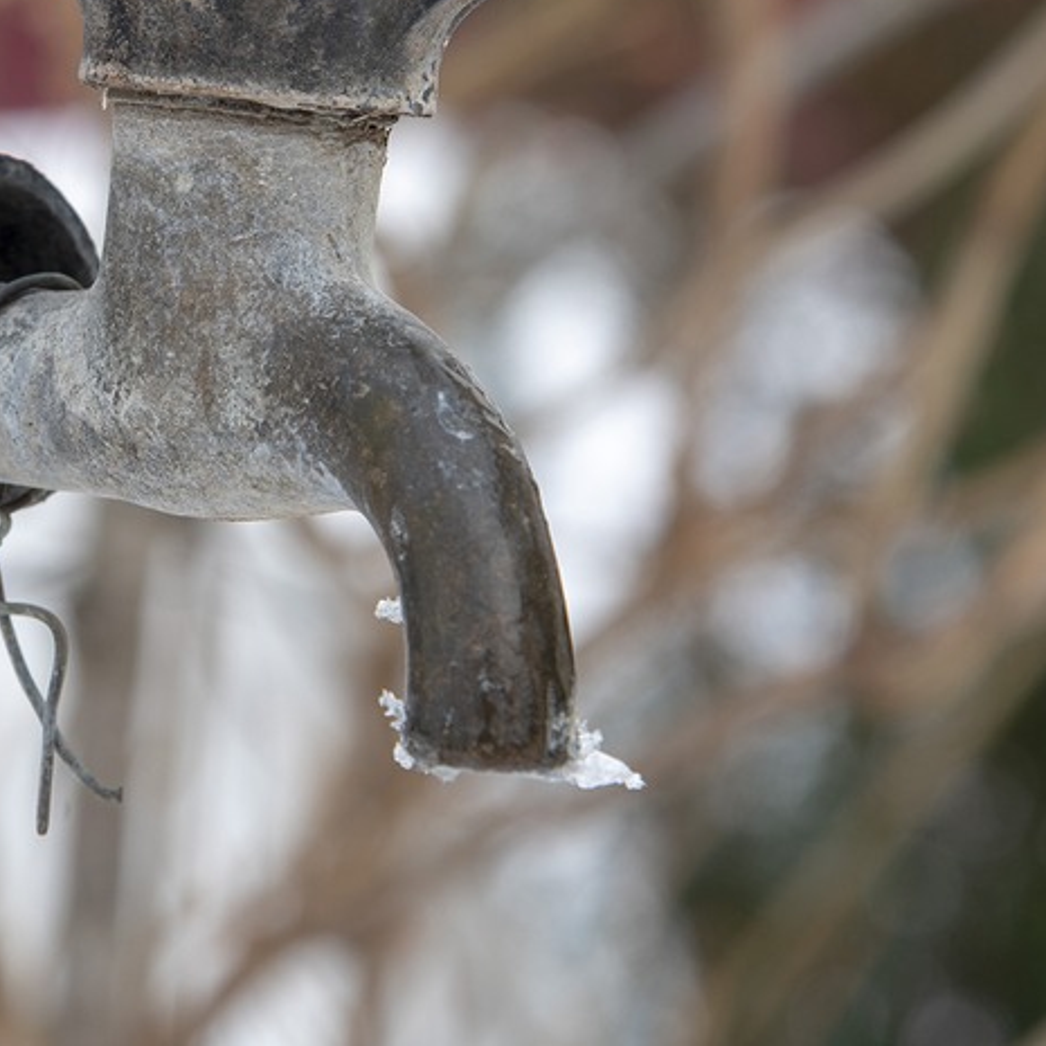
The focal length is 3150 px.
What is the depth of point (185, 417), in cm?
26.4
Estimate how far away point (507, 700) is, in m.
0.242
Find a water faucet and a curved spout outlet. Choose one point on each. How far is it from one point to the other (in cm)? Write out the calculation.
Water faucet: at (280, 109), depth ≈ 26.5 cm
Curved spout outlet: at (275, 406), depth ≈ 26.1 cm
Difference in the image plane ≈ 2.5 cm
Depth difference = 26.5 − 26.1 = 0.4 cm
Straight-line distance = √(difference in the image plane² + depth difference²) = √(2.5² + 0.4²) = 2.5 cm
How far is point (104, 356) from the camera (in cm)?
26.4
